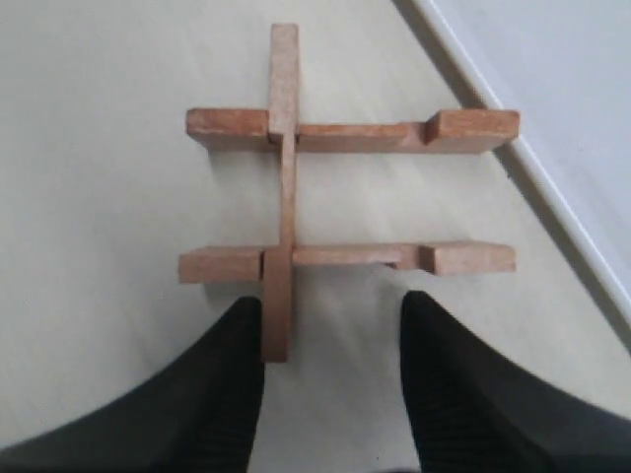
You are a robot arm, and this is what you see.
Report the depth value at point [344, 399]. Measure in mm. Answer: 132mm.
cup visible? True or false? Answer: False.
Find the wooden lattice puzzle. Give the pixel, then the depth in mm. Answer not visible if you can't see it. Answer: [288, 187], 112mm
